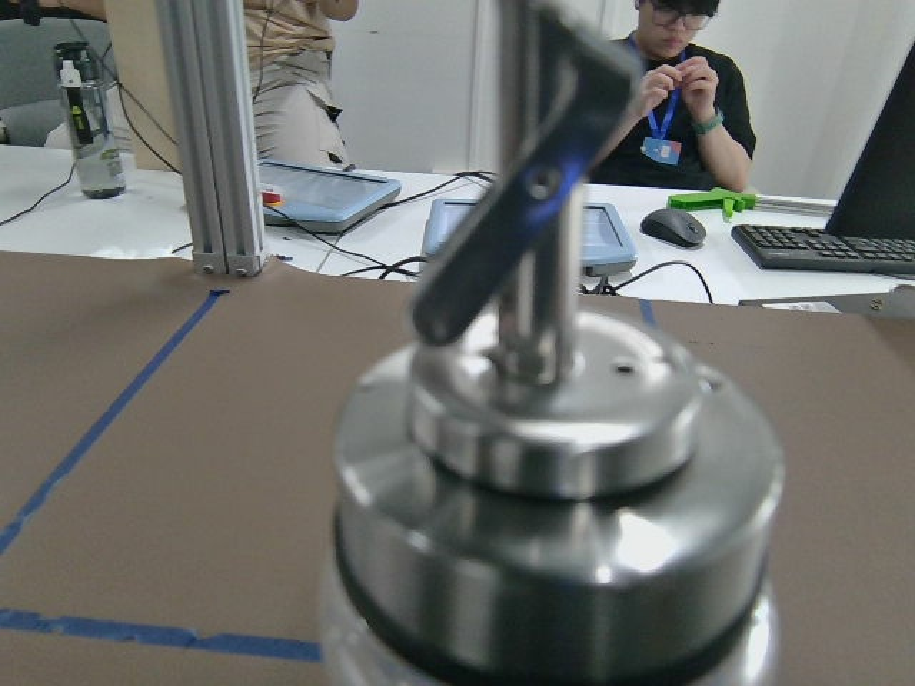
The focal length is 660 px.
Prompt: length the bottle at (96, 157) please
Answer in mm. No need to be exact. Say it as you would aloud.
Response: Two hundred thirty-nine millimetres.

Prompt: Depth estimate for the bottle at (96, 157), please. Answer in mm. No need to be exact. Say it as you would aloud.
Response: One thousand eighty-six millimetres.

